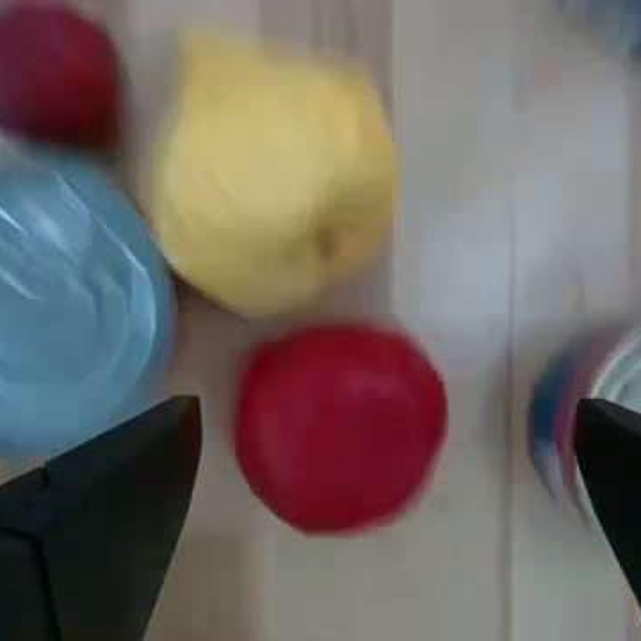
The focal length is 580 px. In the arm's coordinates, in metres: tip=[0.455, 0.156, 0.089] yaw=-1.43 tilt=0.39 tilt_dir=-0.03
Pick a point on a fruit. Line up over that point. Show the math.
Fruit: pixel (340, 412)
Spot straight below the gripper: (363, 397)
Error right in the picture ≈ -0.006 m
Error up in the picture ≈ -0.004 m
Picture right, in the arm's axes = (cos(yaw), sin(yaw)) = (cos(-1.43), sin(-1.43)) = (0.140, -0.990)
Picture up, in the arm's axes = (-sin(yaw), cos(yaw)) = (0.990, 0.140)
Move = error right × picture right + error up × picture up = -0.006 × (0.140, -0.990) + (-0.004) × (0.990, 0.140) = (-0.005, 0.005) m
New position = tip + move = (0.455, 0.156) + (-0.005, 0.005) = (0.450, 0.161) m
Distance to move = √((-0.005)² + 0.005²) = 0.007 m
Already lined up (within 0.02 m)? 0.007 < 0.02, so yes
